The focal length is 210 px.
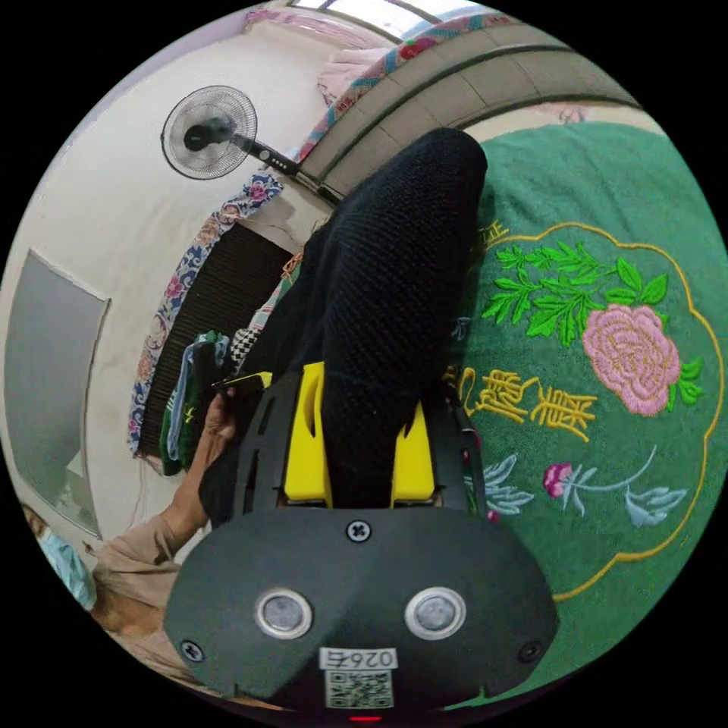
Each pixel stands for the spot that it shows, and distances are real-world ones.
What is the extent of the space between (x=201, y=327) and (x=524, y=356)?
1.470 m

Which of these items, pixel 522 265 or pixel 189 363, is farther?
pixel 189 363

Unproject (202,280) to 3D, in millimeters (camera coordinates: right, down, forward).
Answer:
(-976, -535, 989)

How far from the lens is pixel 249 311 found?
1175 millimetres

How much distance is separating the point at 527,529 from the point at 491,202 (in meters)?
0.344

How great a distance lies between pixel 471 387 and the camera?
0.560 ft

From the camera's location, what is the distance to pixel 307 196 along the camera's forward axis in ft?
4.239

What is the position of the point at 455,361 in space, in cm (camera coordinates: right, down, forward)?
(8.5, -0.8, 19.2)

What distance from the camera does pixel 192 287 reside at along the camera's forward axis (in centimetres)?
96.5

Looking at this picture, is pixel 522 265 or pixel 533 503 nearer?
pixel 533 503

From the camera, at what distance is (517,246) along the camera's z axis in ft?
0.535

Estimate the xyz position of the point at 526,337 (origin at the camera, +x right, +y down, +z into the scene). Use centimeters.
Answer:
(12.9, -2.6, 14.1)

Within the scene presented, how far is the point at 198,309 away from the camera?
1017mm

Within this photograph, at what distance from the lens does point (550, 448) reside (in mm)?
105

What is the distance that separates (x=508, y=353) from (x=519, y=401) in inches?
1.59

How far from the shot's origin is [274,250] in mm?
1177

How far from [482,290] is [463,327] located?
0.147 ft

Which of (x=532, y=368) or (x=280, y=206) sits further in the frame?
(x=280, y=206)

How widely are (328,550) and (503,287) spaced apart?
22.4 centimetres

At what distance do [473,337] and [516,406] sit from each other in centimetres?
7.6

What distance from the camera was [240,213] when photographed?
1.005 m

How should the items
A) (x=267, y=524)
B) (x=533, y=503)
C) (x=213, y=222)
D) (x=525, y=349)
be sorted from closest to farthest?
(x=267, y=524), (x=533, y=503), (x=525, y=349), (x=213, y=222)

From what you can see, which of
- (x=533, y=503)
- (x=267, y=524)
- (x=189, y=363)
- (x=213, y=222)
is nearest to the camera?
(x=267, y=524)
